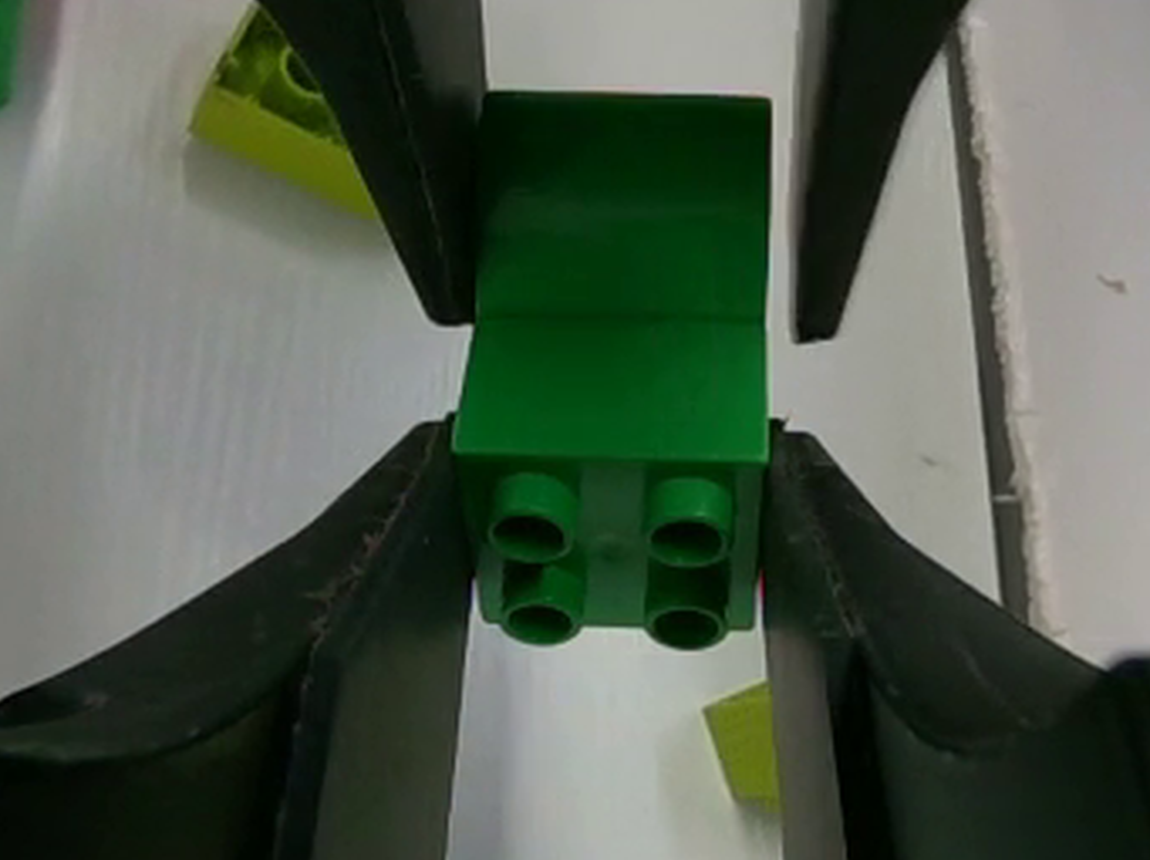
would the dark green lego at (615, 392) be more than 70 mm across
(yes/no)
no
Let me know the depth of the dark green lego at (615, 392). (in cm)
about 13.4 cm
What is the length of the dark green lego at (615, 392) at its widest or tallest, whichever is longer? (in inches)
about 2.3 in
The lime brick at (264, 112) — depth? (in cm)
about 24.6 cm
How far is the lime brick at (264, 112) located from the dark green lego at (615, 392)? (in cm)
about 13.9 cm
